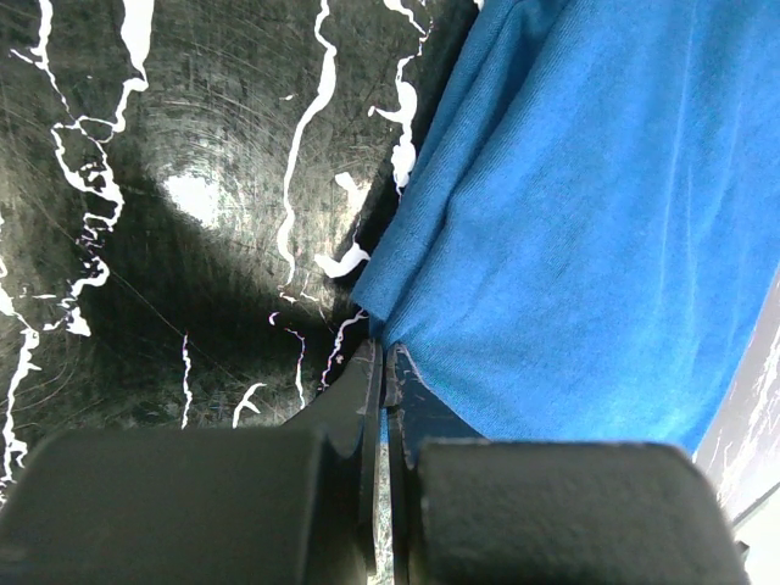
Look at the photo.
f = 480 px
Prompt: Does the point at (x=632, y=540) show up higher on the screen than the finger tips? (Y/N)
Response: N

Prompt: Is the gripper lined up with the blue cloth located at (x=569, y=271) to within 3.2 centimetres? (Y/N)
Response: N

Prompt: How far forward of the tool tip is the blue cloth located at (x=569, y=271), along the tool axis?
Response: around 36 millimetres

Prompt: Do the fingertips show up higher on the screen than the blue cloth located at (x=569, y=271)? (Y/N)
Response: N

